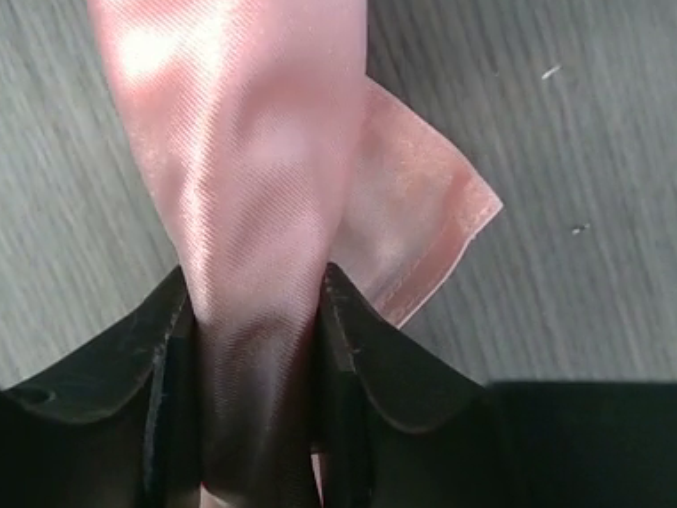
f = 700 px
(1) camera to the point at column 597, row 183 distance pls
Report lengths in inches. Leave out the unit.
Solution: 6.0
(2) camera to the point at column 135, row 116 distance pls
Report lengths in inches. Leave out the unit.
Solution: 4.3
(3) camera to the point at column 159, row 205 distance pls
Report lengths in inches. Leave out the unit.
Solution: 4.4
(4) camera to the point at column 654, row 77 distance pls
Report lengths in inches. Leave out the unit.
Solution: 5.7
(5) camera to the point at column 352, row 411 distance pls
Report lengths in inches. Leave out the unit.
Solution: 3.2
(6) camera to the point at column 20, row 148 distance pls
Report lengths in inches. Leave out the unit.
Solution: 5.6
